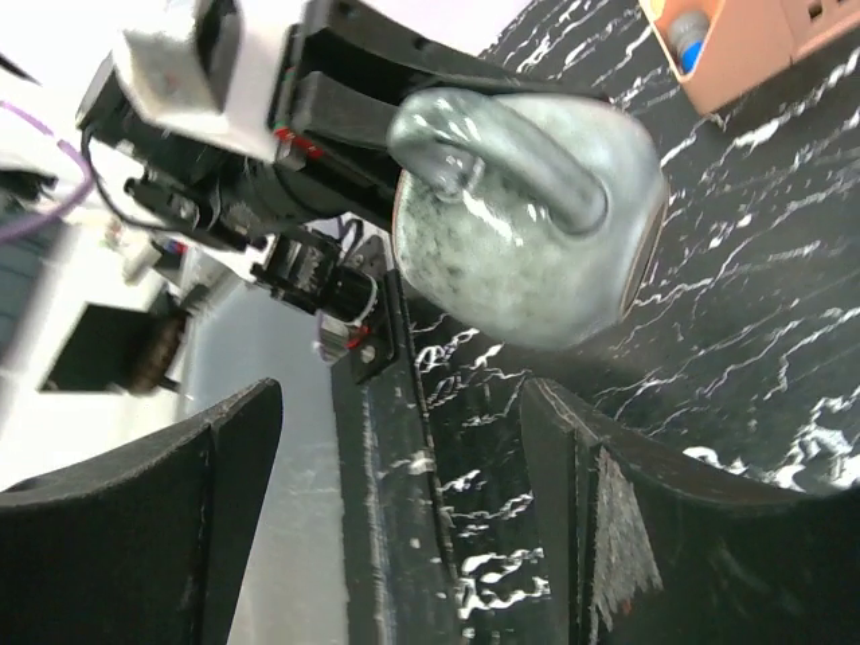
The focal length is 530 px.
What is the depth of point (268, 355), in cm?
78.7
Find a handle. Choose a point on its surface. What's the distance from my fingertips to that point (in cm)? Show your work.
Where the fingertips would meet: pixel (402, 387), depth ≈ 14.9 cm
Handle: pixel (446, 131), depth ≈ 14.2 cm
Forward = object depth - fingertip depth = 14.2 - 14.9 = -0.7 cm
Right of the fingertips ≈ 1.2 cm
Down from the fingertips ≈ -7.0 cm
Straight-line distance = √(forward² + right² + down²) = √((-0.7)² + 1.2² + (-7.0)²) = 7.1 cm
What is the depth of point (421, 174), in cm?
16.8
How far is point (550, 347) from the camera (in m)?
0.20
